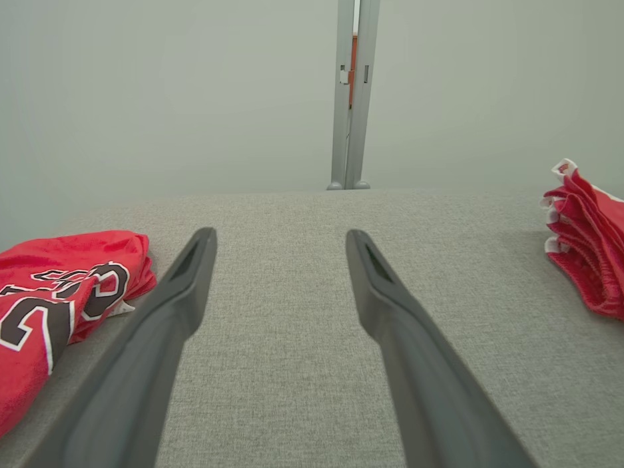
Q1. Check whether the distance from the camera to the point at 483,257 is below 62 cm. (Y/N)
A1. Y

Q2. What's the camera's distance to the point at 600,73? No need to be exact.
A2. 75 cm

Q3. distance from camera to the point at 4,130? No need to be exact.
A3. 63 cm

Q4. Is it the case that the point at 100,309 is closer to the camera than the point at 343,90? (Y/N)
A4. Y

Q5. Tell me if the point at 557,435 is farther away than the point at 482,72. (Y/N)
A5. N

